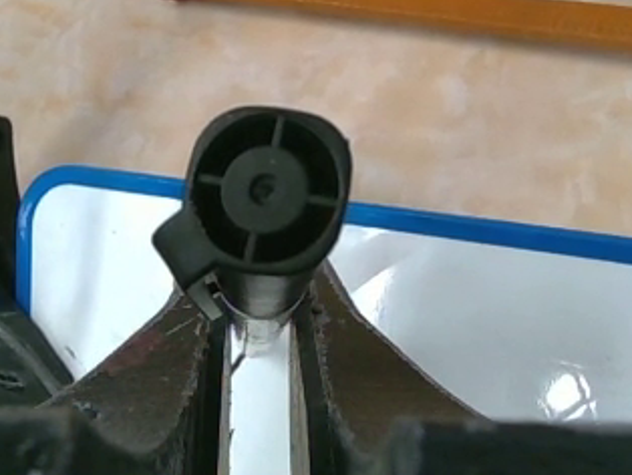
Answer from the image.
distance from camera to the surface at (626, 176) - 34.0 centimeters.
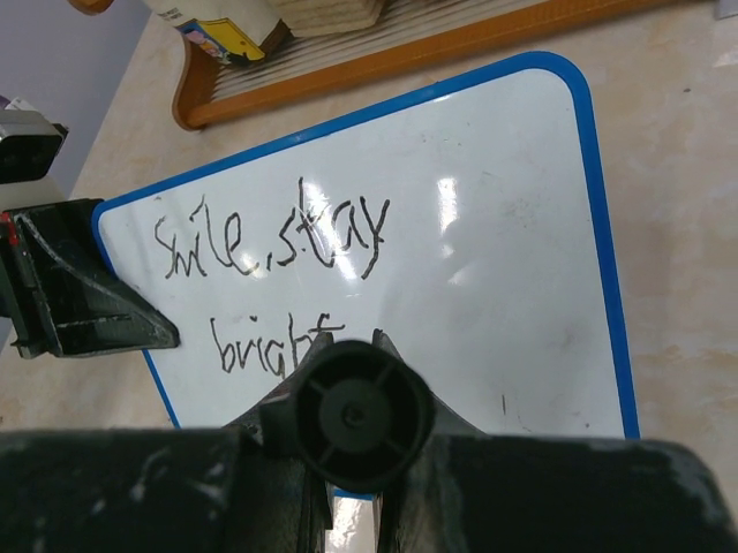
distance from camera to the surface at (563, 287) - 18.7 centimeters.
